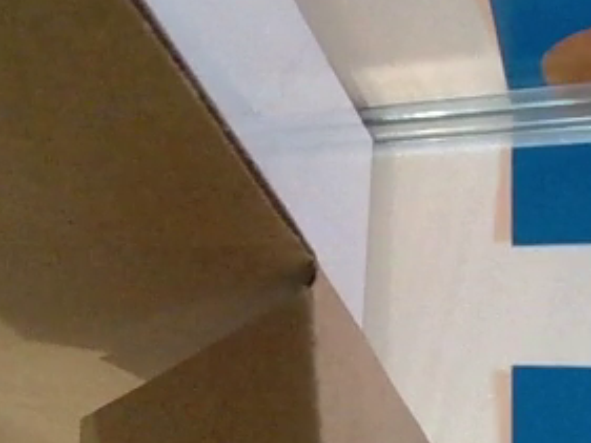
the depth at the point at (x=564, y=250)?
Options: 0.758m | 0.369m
0.758m
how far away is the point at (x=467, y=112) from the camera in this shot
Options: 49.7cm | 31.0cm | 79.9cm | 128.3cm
79.9cm
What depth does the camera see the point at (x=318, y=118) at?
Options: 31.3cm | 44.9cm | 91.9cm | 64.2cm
64.2cm
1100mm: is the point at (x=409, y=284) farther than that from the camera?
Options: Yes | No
No
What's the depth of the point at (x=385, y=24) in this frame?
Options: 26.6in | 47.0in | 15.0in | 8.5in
26.6in
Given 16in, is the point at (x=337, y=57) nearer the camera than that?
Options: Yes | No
No
